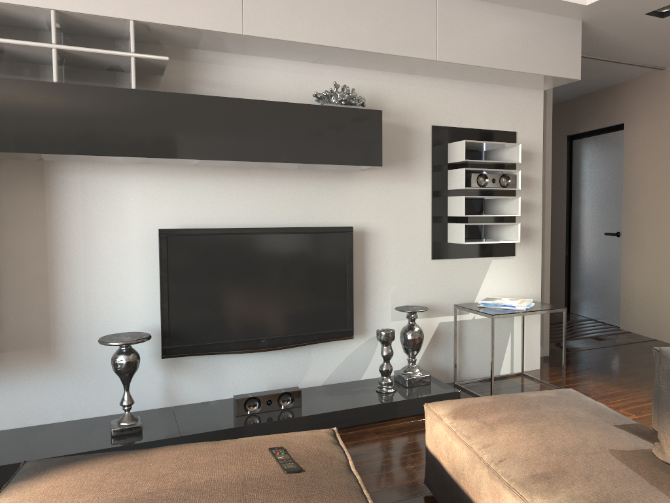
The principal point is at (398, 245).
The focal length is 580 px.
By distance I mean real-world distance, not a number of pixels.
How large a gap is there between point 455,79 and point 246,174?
157 centimetres

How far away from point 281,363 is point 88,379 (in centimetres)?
104

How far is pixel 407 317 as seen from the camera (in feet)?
12.0

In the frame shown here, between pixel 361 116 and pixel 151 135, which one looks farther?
pixel 361 116

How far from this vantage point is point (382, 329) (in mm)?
3544

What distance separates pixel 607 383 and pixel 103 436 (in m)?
3.14

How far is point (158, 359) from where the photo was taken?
10.4ft

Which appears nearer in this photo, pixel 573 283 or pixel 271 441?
pixel 271 441

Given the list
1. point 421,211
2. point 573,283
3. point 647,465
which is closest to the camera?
point 647,465

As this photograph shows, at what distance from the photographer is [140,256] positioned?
3119 mm

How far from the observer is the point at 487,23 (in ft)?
11.7

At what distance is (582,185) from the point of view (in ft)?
21.5

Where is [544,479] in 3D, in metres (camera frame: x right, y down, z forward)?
(0.43, 0.69, 1.70)

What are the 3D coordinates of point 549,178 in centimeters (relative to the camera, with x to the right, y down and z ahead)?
(124, -55, 471)

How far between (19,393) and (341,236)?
6.06ft

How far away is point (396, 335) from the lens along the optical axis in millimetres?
3835

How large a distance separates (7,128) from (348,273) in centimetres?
185

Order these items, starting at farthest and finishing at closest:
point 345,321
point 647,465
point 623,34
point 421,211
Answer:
point 623,34 → point 421,211 → point 345,321 → point 647,465

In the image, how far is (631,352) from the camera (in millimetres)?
4930

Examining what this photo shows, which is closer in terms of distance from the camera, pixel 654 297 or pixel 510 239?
pixel 510 239

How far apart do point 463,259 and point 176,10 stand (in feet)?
7.64

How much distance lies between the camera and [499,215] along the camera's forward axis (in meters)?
3.89

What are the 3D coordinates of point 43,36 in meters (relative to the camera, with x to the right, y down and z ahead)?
(-1.76, -1.04, 2.85)
